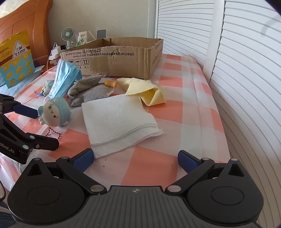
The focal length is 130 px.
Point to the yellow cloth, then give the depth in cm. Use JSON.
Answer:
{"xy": [149, 93], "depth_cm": 20.5}

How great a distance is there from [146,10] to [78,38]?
577mm

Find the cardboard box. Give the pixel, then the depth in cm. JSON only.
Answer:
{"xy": [123, 57], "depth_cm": 26.3}

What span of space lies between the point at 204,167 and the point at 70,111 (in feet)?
0.626

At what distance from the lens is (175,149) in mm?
154

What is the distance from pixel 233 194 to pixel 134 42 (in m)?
0.527

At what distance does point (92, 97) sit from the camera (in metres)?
0.217

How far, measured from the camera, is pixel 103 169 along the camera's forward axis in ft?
0.436

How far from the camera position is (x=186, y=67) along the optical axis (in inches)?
14.73

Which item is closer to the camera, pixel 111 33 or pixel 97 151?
pixel 97 151

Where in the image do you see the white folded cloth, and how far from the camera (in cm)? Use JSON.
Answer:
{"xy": [119, 121], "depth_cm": 17.0}

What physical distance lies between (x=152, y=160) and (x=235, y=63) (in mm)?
322

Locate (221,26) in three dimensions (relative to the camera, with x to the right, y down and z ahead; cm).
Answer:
(24.5, -26.8, 23.9)

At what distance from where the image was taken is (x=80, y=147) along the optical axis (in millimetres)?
157

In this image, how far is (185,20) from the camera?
46.1 centimetres

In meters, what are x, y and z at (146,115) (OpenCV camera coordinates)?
(0.015, -0.007, 0.186)

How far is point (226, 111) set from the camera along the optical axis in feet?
1.021

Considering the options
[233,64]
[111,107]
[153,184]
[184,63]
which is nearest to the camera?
[153,184]

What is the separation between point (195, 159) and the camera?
0.318ft

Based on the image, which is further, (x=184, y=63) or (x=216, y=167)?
(x=184, y=63)
